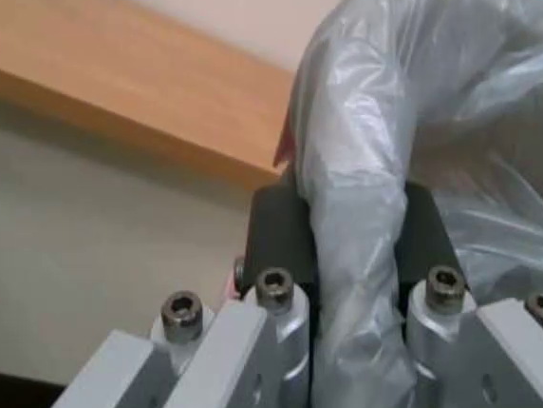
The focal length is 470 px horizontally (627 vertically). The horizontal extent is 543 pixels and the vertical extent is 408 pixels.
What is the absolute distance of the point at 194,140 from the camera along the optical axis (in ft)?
0.802

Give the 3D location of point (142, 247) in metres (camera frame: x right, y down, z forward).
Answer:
(-0.076, 0.019, 0.280)

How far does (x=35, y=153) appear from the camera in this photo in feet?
0.816

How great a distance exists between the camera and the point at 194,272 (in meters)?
0.294

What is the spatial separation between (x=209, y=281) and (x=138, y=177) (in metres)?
0.072

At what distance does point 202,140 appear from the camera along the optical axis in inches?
9.86

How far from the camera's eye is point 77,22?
345 mm

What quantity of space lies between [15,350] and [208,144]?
16.2cm

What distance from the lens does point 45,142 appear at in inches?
9.72

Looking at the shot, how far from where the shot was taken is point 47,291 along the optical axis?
11.18 inches

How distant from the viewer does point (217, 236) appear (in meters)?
0.282

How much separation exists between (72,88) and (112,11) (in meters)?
0.222

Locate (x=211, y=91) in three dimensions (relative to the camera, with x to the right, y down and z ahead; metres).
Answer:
(-0.045, -0.064, 0.349)

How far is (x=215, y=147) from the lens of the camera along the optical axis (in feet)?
0.800

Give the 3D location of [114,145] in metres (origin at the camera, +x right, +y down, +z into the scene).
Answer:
(-0.084, -0.023, 0.251)

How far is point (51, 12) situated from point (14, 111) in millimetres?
125

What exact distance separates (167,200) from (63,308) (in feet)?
0.286

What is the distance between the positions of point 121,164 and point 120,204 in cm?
1.9
